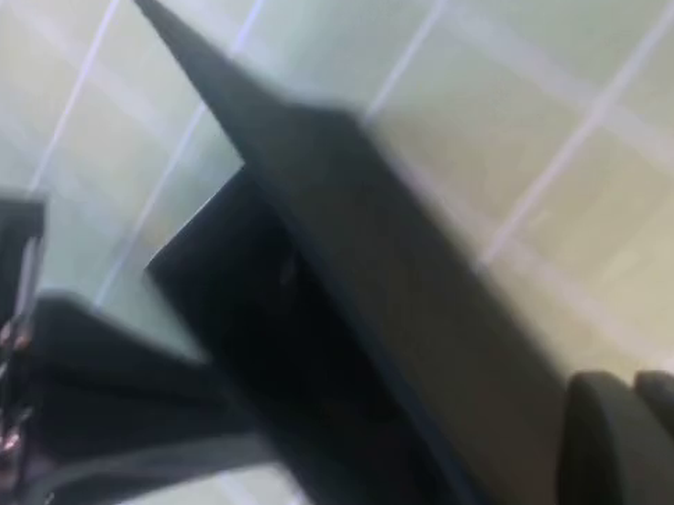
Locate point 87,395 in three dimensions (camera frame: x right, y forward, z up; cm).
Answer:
(-6.1, 20.3, -3.5)

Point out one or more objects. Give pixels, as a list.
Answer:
- lid (366, 244)

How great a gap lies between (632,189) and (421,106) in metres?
0.058

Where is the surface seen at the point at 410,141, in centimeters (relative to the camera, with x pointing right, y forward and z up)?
(2.0, 23.0, 3.0)

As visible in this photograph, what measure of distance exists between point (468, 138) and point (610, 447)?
136 mm

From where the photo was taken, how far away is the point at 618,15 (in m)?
0.203

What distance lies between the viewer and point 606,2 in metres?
0.204

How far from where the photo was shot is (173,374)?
22.4 centimetres

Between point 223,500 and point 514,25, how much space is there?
16.5 centimetres

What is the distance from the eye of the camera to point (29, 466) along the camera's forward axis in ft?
0.616

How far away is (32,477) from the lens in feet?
0.619

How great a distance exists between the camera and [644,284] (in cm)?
20.3

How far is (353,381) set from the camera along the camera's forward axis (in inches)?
8.33

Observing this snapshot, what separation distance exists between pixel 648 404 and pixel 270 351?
0.128m

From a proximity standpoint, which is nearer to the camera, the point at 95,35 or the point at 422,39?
the point at 422,39

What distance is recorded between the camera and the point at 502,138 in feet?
0.713

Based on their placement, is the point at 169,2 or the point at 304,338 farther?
the point at 169,2
